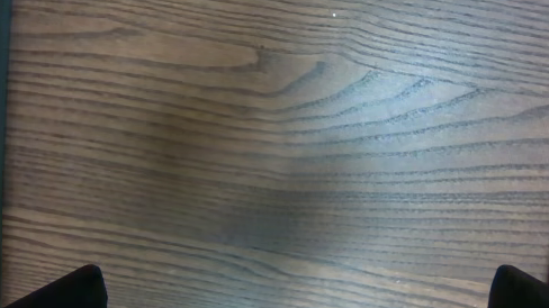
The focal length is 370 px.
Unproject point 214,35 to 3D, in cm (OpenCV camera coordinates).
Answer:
(-3.5, -7.0, 21.8)

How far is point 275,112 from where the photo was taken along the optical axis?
222 millimetres

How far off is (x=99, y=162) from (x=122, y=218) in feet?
0.125

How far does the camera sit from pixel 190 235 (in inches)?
9.25

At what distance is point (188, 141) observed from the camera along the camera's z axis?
227 millimetres

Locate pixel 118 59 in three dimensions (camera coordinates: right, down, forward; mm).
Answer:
(-93, -57, 224)

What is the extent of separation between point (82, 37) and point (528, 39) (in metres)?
0.264

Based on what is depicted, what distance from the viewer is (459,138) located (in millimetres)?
216

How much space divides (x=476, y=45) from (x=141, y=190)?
22.2cm

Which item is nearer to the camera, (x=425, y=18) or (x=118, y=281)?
(x=425, y=18)

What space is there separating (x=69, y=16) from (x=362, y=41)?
0.574 feet

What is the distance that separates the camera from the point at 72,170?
235mm

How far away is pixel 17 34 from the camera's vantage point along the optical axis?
0.741ft

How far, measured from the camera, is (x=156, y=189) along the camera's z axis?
0.763ft

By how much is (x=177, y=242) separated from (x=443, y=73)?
0.195m

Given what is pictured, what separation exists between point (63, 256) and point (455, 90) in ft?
0.881

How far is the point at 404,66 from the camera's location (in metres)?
0.213

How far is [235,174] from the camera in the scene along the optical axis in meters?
0.228

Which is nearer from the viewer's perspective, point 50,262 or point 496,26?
point 496,26

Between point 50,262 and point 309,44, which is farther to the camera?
point 50,262

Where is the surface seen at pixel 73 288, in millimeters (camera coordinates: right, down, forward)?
(-45, 30, 84)
